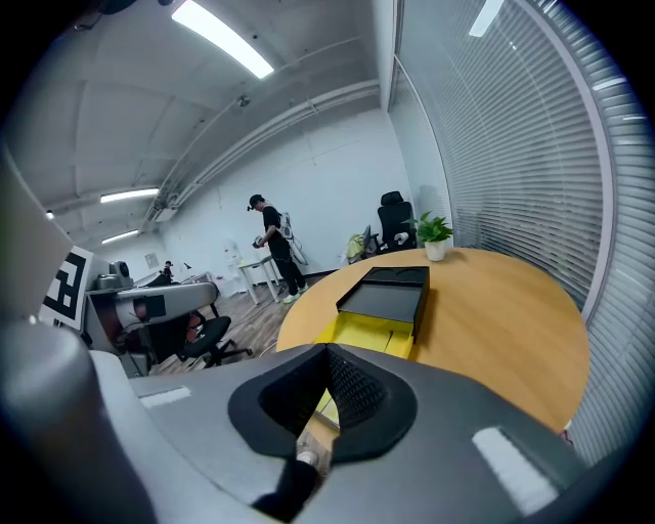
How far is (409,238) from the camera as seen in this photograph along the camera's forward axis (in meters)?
2.102

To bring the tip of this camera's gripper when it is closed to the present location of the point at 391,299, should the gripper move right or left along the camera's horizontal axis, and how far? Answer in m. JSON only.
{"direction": "right", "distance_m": 0.172}

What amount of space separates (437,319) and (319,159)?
2821 millimetres

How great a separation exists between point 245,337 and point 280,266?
1080mm

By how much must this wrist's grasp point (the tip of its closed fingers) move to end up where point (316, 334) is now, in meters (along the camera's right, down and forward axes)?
(-0.028, 0.150, 0.321)

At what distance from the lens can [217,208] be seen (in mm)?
3171

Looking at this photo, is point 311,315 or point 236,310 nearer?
point 311,315

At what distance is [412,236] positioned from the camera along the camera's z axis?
2.069m

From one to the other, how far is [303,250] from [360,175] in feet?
5.563

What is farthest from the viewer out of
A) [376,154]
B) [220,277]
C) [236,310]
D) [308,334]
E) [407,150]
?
[220,277]

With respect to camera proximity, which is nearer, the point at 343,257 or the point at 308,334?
the point at 308,334

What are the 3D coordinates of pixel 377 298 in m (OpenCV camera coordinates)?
(0.132, 0.093, 0.410)

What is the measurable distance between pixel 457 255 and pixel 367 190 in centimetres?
205.0

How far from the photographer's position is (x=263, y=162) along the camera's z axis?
8.446ft

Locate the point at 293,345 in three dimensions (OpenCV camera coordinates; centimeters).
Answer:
(-10.0, 22.8, 40.3)

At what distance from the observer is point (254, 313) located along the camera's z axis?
2.271 meters

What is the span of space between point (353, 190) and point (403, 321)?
2.495 m

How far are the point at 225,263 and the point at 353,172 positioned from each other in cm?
368.6

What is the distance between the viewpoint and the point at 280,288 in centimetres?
304.1

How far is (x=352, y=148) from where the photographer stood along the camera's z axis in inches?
84.84

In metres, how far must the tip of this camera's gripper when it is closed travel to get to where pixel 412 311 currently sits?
0.287

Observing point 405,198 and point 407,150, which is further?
point 405,198

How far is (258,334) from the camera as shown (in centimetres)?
171.7

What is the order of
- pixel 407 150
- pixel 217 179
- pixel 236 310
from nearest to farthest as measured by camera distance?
pixel 407 150, pixel 236 310, pixel 217 179

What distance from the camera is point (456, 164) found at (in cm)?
73.9

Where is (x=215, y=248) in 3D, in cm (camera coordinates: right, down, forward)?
(-300.8, -43.0, 357.7)

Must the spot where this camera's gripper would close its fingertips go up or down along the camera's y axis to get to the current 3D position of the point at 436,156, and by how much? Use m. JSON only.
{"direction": "up", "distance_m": 0.930}
